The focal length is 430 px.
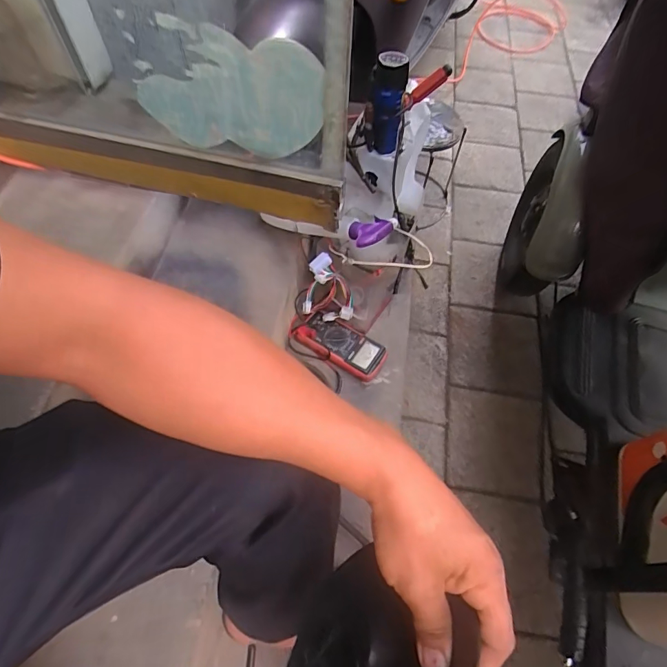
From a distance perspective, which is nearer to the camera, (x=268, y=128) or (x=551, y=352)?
(x=268, y=128)

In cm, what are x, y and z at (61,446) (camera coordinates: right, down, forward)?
(-20.8, 8.6, 32.7)

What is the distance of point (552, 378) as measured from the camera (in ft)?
2.888

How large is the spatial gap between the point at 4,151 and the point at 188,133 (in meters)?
0.344

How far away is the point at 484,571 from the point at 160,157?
25.99 inches

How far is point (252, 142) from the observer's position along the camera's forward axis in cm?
59.2

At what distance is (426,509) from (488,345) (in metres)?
0.914

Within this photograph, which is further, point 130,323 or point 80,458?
point 80,458

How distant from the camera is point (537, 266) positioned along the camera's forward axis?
990 mm

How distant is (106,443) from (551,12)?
8.667 feet

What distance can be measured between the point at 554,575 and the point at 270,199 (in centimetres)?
74.0

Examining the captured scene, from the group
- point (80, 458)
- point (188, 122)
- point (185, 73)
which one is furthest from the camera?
point (188, 122)

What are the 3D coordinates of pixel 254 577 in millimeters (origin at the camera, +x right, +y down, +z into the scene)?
(-83, 255, 446)

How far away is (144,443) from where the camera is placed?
314 millimetres

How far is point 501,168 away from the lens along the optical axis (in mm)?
1475

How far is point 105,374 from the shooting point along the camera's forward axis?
263 mm

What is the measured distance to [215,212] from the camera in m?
0.882

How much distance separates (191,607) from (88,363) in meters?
0.458

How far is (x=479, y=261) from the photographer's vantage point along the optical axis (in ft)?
4.137

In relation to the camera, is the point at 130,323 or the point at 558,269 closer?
the point at 130,323

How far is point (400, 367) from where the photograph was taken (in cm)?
89.0

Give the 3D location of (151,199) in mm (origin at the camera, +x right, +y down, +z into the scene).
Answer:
(-327, -241, 768)

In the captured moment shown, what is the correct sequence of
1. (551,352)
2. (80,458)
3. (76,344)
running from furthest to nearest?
1. (551,352)
2. (80,458)
3. (76,344)
